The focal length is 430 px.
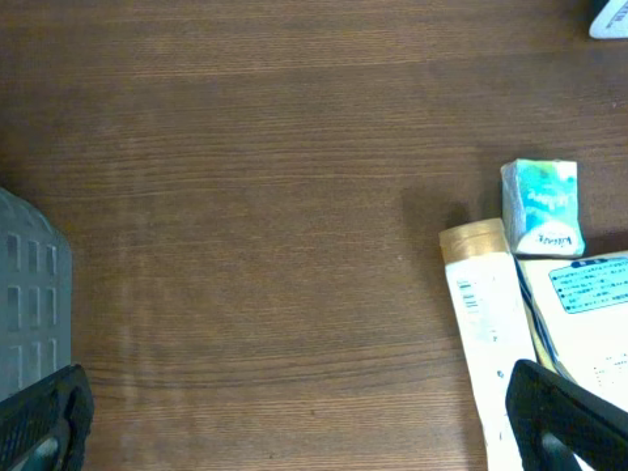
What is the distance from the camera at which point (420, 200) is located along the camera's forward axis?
1.191 ft

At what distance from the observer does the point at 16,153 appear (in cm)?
37.1

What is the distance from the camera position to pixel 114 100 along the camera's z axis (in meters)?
0.378

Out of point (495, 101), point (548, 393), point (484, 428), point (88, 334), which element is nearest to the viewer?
point (548, 393)

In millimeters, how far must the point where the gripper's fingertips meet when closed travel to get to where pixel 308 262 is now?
261

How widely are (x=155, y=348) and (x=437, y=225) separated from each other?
25.6cm

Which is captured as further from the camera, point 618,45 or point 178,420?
point 618,45

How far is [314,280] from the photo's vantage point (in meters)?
0.353

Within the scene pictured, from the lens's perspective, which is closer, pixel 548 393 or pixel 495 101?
pixel 548 393

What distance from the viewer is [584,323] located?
30.6 cm

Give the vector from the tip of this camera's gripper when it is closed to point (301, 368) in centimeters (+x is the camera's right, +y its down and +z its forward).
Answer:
(-0.7, 7.3, 24.8)

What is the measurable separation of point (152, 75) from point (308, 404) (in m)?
0.318

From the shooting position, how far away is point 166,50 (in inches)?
15.16

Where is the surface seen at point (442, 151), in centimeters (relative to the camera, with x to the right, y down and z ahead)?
(11.1, -7.3, 37.0)

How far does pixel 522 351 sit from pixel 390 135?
7.86 inches

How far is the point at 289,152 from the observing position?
0.370 meters

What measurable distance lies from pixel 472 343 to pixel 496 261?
0.065 metres

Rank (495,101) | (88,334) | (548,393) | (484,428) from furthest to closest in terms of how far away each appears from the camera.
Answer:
1. (495,101)
2. (88,334)
3. (484,428)
4. (548,393)

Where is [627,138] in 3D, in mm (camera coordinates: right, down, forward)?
(270, -84, 370)

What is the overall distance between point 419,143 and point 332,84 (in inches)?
3.65

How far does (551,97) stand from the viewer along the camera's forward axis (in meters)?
0.376

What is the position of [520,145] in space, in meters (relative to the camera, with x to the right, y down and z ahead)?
(0.178, -0.077, 0.370)

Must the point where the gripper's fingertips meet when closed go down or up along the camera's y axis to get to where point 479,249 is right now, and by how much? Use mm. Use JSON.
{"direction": "up", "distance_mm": 24}

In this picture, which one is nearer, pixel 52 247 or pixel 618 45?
pixel 52 247

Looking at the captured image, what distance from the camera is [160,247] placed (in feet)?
1.173

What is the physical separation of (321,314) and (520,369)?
26.1cm

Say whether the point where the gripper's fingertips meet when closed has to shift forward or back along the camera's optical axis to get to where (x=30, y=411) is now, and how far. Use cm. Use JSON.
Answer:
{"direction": "back", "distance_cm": 2.2}
